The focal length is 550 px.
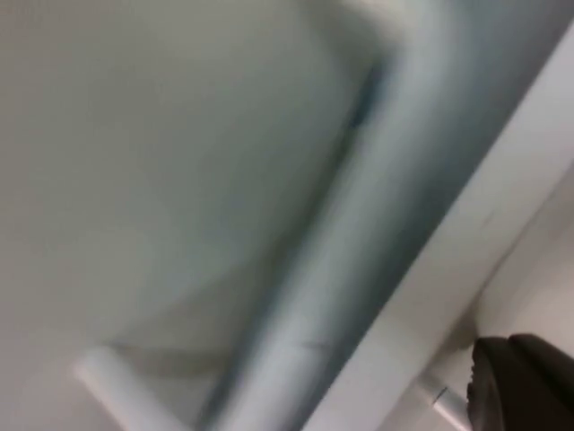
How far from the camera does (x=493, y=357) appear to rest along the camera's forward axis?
106 millimetres

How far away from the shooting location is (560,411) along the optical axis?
0.283ft

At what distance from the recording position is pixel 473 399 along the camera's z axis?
0.118 meters

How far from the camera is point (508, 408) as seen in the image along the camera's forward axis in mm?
89

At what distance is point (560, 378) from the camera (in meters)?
0.097

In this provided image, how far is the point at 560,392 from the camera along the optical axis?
0.093 metres

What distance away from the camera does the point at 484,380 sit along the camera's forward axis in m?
0.108

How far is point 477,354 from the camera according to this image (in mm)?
115
